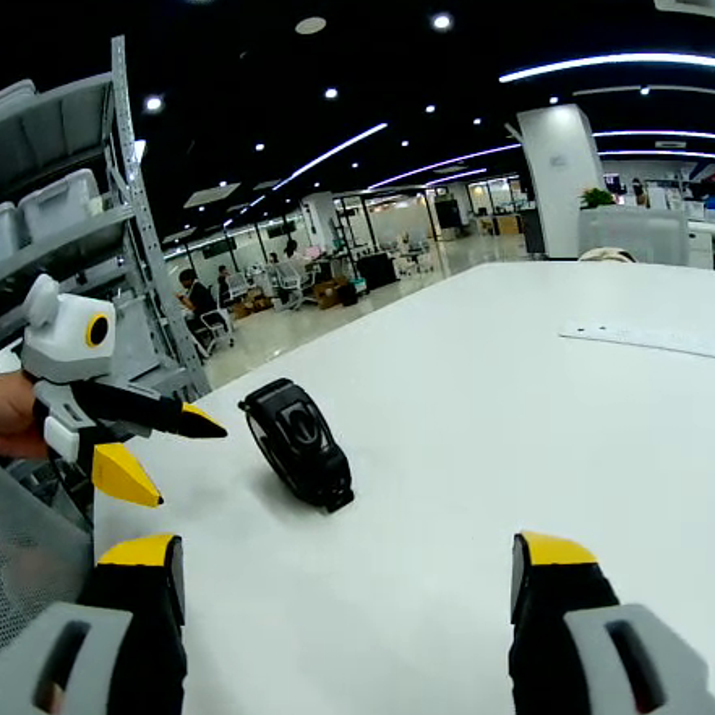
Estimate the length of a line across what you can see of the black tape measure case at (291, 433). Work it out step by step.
Physical size: about 10.6 cm
Edge pixels: (263, 386), (336, 508)
Size in the image = sqrt((336 - 263)^2 + (508 - 386)^2) = 142 px
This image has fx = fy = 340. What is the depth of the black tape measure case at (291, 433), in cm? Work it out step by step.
Distance = focal length * physical size / size in the image = 340 * 10.6 / 142 = 25.4 cm
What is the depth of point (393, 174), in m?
5.194
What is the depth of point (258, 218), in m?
5.293
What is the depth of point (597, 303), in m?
0.458
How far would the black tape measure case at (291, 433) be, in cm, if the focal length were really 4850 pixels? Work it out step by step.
Distance = focal length * physical size / size in the image = 4850 * 10.6 / 142 = 362.0 cm
